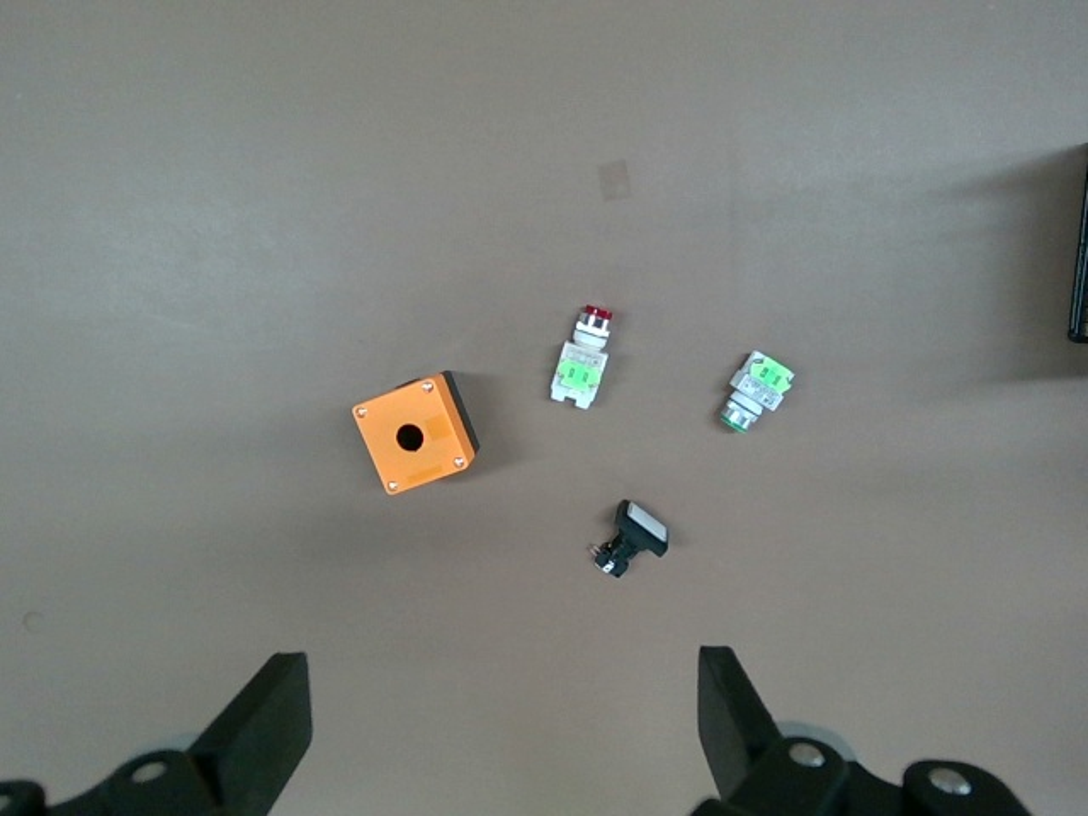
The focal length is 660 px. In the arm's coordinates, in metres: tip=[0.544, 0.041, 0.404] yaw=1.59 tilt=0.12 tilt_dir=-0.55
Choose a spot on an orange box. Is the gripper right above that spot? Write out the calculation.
Orange box: at (417, 432)
Spot straight below the gripper: (567, 400)
Gap right in the image ≈ -0.117 m
Gap up in the image ≈ -0.017 m
Image right, in the arm's axes = (cos(yaw), sin(yaw)) = (cos(1.59), sin(1.59)) = (-0.019, 1.000)
Image up, in the arm's axes = (-sin(yaw), cos(yaw)) = (-1.000, -0.019)
Move = gap right × image right + gap up × image up = -0.117 × (-0.019, 1.000) + (-0.017) × (-1.000, -0.019) = (0.019, -0.117) m
Goal = tip + move = (0.544, 0.041) + (0.019, -0.117) = (0.563, -0.076) m
Distance to move = √(0.019² + (-0.117)²) = 0.119 m
Lined up (within 0.02 m)? 0.119 ≥ 0.02, so no
